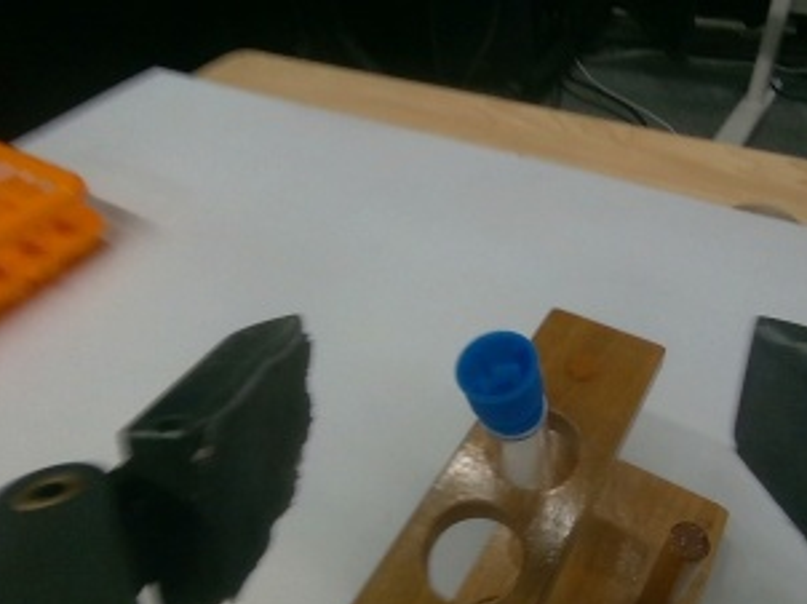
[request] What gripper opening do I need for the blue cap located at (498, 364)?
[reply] 1.5 cm
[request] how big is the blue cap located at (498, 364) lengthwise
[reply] Roughly 2.1 cm at its longest.
